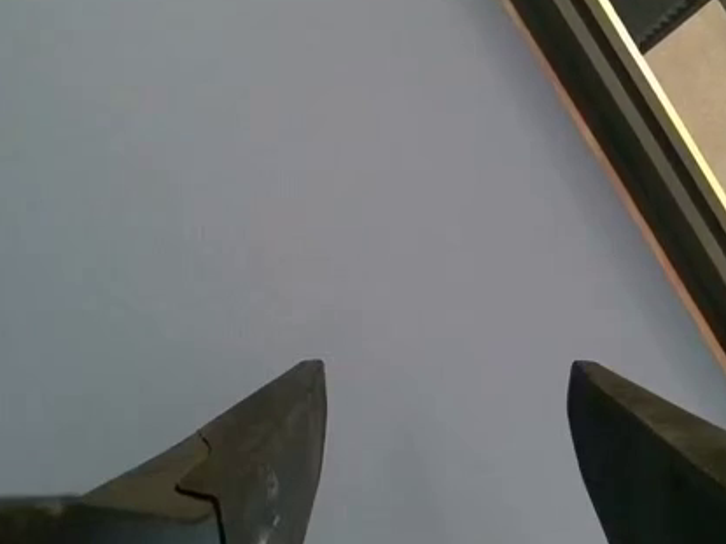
Can you tell how far the spot at pixel column 2, row 495 is from the camera? Use centimetres.

About 16.8 cm.

Work out whether the spot at pixel column 539, row 296 or the spot at pixel column 46, row 481 is the more distant one.

The spot at pixel column 539, row 296.

depth of the spot at pixel column 648, row 327 relative to the spot at pixel column 154, row 399, how much more
Use centimetres.

About 4.1 cm.

Is the spot at pixel column 366, row 473 less than 40 cm out from the lens? Write 1 for yes and 0 for no.

1

Let me know the depth of the spot at pixel column 114, row 336. Use centimetres.

About 17.8 cm.

Measure how far the spot at pixel column 154, row 399 and the spot at pixel column 648, row 327 are from each other. Use centimetres.

About 18.3 cm.

